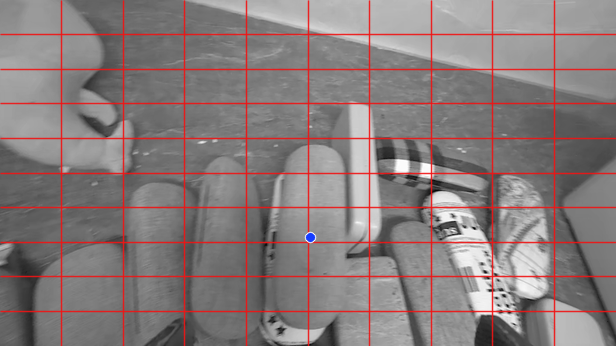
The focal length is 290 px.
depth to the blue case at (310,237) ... 25.4cm.
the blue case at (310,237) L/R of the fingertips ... Left.
